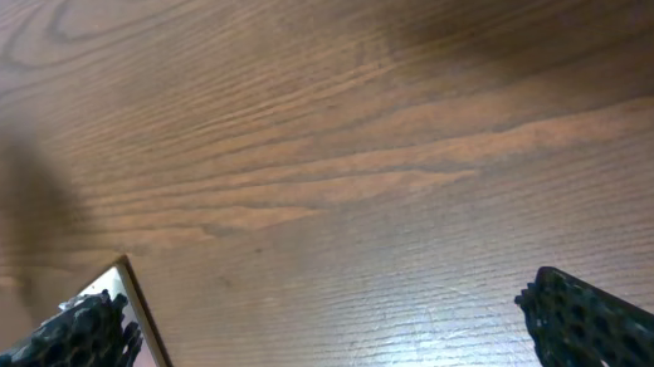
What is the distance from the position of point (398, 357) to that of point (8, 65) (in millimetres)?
502

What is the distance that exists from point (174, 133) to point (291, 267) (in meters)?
0.153

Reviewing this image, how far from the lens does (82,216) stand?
382 millimetres

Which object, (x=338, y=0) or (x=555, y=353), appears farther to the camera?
(x=338, y=0)

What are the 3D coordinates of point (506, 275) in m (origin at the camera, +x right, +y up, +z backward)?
(0.104, -0.053, -0.243)

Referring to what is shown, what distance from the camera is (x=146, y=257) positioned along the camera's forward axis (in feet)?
1.144

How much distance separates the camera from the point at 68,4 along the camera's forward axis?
39.8 centimetres

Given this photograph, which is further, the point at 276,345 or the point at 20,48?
the point at 20,48

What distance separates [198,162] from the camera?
12.99 inches

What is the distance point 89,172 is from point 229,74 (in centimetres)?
17.8

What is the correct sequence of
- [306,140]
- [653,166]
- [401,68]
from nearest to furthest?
[653,166] → [401,68] → [306,140]

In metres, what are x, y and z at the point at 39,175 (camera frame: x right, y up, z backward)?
(-0.299, 0.008, -0.409)

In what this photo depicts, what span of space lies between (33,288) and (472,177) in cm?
43.6

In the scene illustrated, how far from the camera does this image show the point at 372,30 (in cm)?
27.6

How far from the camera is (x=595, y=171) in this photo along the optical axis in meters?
0.227

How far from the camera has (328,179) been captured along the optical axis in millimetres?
286

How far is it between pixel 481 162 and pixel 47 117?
41.8 centimetres

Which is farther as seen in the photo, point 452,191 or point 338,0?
point 338,0

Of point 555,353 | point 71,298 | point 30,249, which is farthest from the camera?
point 30,249

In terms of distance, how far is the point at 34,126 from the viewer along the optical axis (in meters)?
0.414

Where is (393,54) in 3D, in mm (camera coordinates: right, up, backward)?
(44, 86, -270)

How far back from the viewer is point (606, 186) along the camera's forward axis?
0.224 m

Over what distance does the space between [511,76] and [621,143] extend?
0.222 ft
